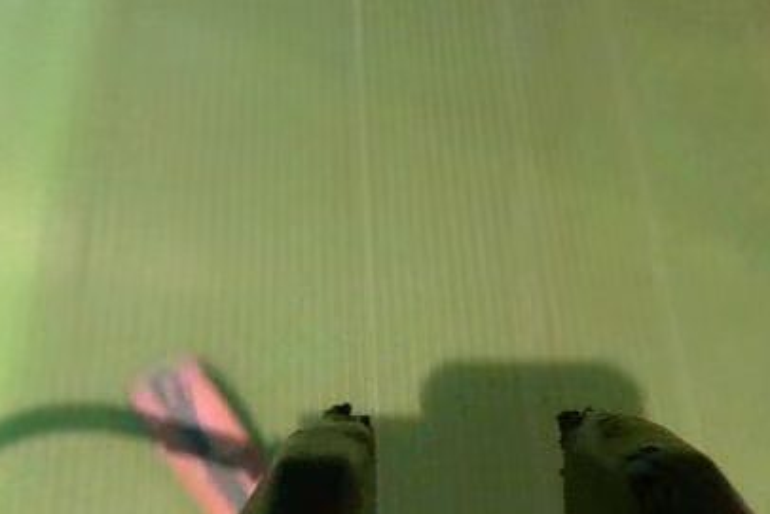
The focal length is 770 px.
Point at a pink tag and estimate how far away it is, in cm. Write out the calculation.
Position in the image: (192, 404)
Edges: (167, 463), (241, 413)
Span in the image = sqrt((241 - 167)^2 + (463 - 413)^2) = 89 px
Real span: about 1.7 cm
Depth = focal length * real span / span in the image = 770 * 1.7 / 89 = 14.7 cm
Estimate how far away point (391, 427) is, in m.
0.155
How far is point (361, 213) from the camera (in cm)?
17.7
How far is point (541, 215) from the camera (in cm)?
18.2
